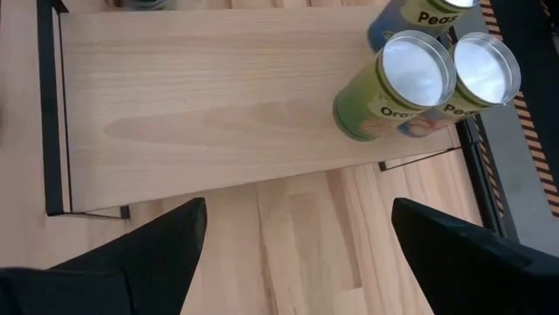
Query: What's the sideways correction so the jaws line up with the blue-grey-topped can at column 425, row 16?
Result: Best guess: 5.1 inches to the right.
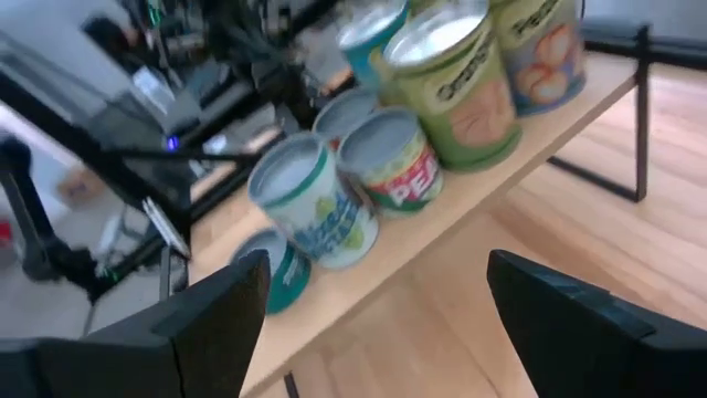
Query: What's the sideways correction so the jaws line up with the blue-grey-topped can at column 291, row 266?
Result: Best guess: 2.2 inches to the left.
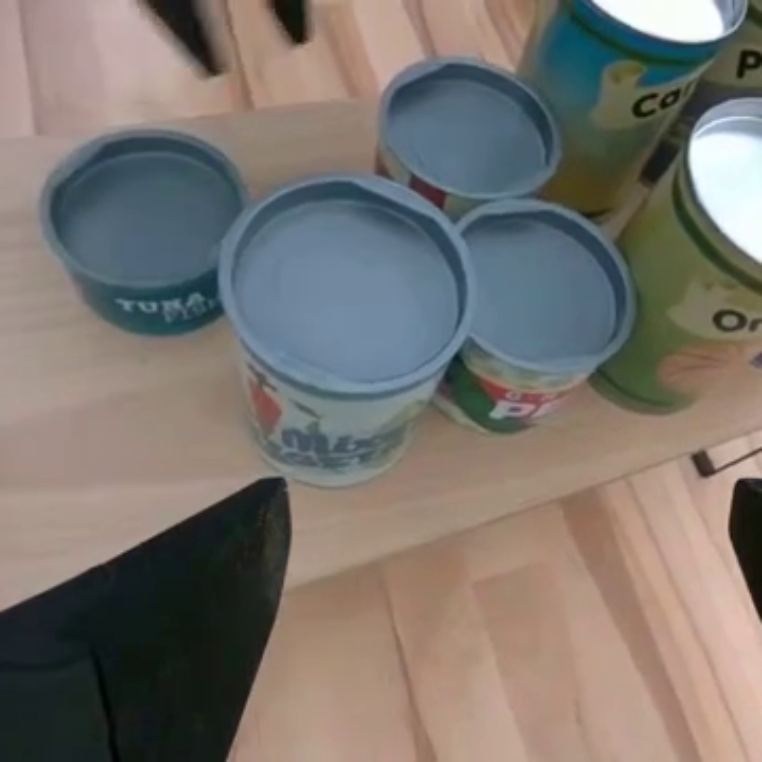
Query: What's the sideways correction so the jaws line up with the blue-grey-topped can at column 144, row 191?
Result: Best guess: 4.7 inches to the left.
